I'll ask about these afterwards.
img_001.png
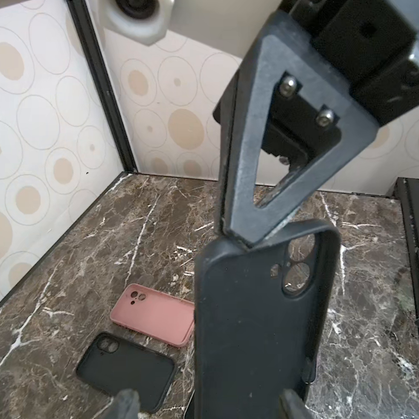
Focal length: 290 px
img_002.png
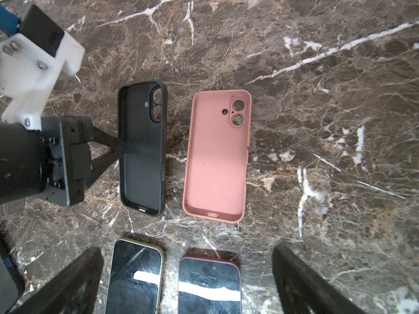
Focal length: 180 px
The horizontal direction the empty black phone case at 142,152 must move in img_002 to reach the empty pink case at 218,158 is right.
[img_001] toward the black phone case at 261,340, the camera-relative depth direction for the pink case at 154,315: closer
